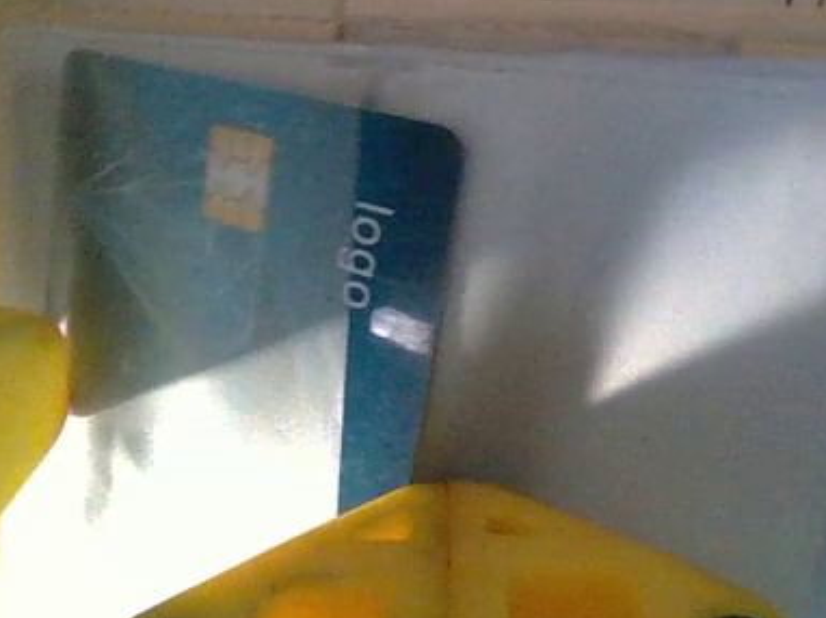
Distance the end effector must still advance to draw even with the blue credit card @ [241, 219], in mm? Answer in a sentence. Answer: The along-axis distance from the fingertips to the blue credit card @ [241, 219] works out to 22 millimetres.
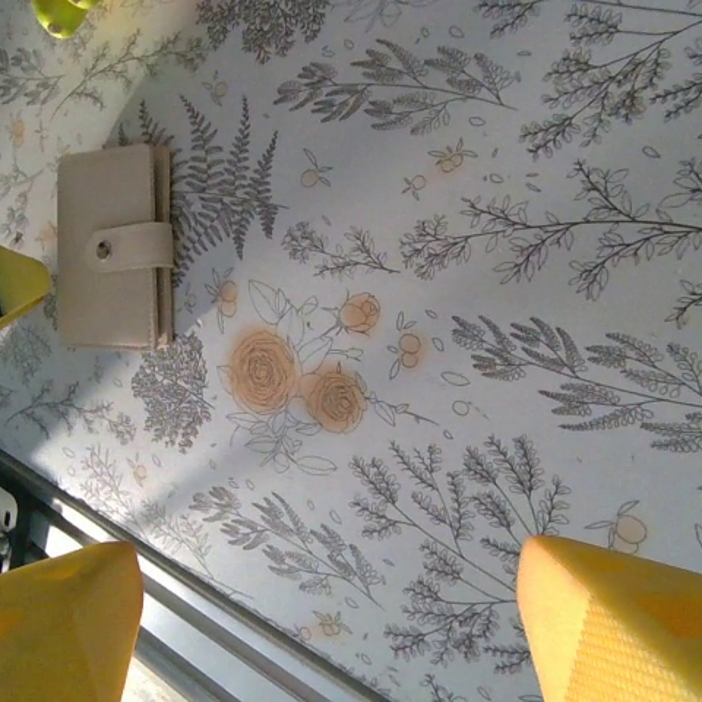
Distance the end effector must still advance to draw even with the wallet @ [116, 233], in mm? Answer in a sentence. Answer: The along-axis distance from the fingertips to the wallet @ [116, 233] works out to 219 millimetres.
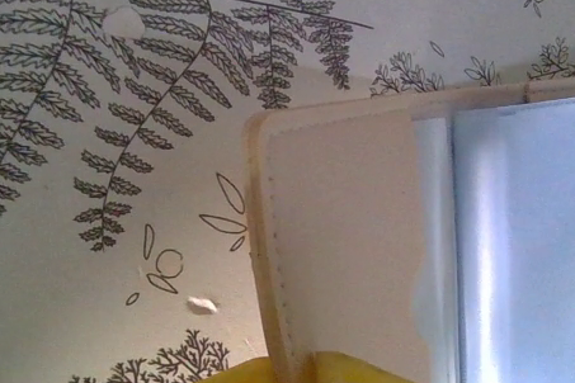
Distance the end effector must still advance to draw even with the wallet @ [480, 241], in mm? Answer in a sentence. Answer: The along-axis distance from the fingertips to the wallet @ [480, 241] works out to 48 millimetres.
